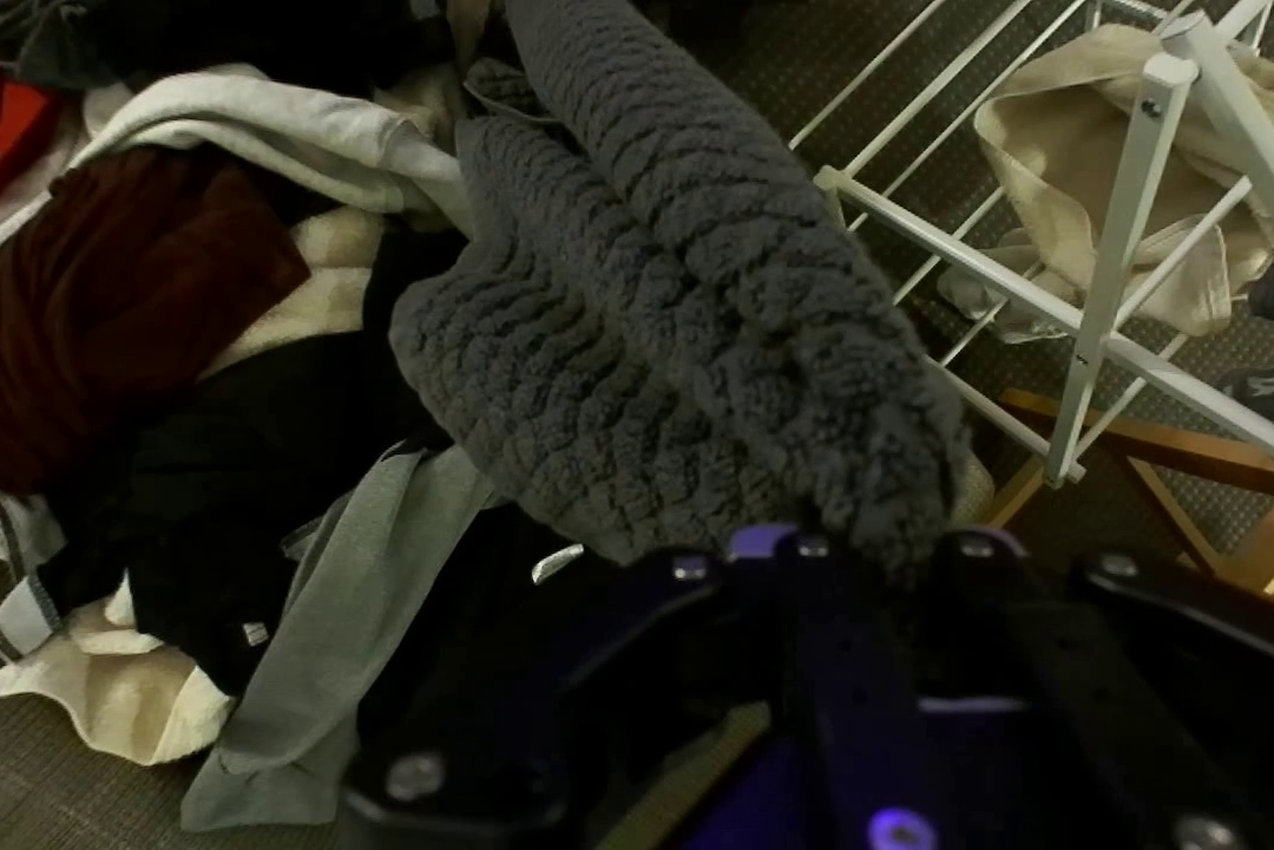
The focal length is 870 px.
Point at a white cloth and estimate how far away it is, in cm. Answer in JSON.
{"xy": [145, 704], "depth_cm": 55.3}
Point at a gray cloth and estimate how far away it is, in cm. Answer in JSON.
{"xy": [386, 535], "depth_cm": 51.9}
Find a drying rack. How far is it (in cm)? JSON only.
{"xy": [1194, 72], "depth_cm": 36.8}
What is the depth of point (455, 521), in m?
0.528
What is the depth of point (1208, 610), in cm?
11.2
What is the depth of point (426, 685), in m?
0.551
